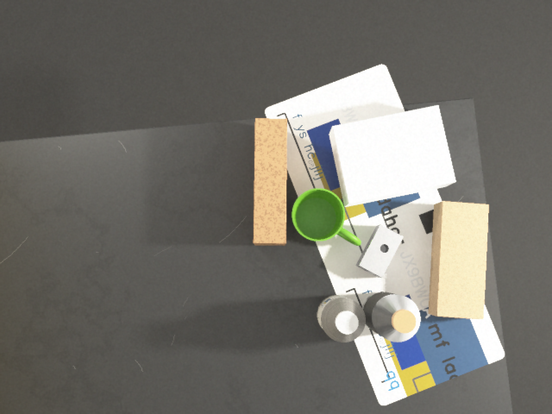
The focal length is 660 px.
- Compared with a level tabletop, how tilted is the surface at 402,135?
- 0°
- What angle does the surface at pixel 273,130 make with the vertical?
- 90°
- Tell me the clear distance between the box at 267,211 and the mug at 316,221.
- 0.4 in
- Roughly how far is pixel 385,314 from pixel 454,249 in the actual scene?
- 6.9 in
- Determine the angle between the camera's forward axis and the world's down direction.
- 5°
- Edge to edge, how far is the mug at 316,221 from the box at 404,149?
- 0.3 in
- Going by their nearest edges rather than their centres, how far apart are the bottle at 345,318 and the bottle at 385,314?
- 0.3 in
